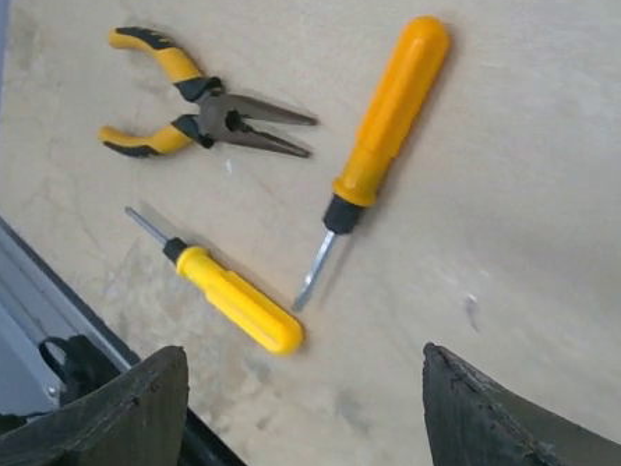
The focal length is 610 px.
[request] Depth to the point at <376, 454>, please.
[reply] Close to 259 millimetres.
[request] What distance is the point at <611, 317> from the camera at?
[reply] That's 192 millimetres.
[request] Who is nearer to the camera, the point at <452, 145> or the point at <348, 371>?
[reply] Looks like the point at <452, 145>.
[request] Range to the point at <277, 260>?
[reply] About 293 millimetres from the camera.
